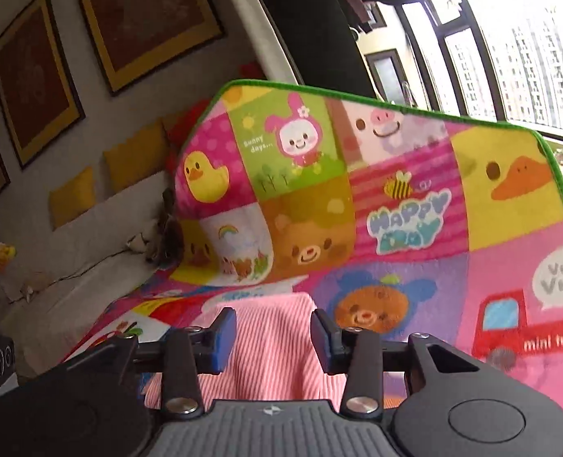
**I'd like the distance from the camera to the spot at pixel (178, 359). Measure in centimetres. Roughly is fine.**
about 8cm

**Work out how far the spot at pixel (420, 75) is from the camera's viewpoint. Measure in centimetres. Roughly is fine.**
about 307cm

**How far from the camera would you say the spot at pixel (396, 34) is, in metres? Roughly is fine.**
about 2.95m

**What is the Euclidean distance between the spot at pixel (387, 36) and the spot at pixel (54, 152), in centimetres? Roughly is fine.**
about 356cm

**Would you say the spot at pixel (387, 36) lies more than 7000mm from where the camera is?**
nope

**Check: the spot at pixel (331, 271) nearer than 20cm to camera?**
nope

